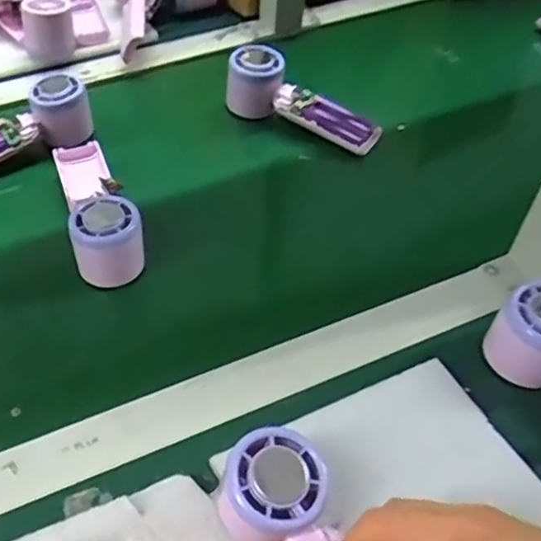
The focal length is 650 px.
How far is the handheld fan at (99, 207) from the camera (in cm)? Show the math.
Edge pixels: (86, 143), (119, 287)
Real span ≈ 12.8 cm
Span in the image = √((119 - 86)² + (287 - 143)²) = 148 px
Depth = focal length × real span / span in the image = 650 × 12.8 / 148 = 56.2 cm
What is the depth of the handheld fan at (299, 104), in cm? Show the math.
Edge pixels: (226, 79), (381, 128)
Real span ≈ 16.3 cm
Span in the image = √((381 - 226)² + (128 - 79)²) = 163 px
Depth = focal length × real span / span in the image = 650 × 16.3 / 163 = 65.0 cm
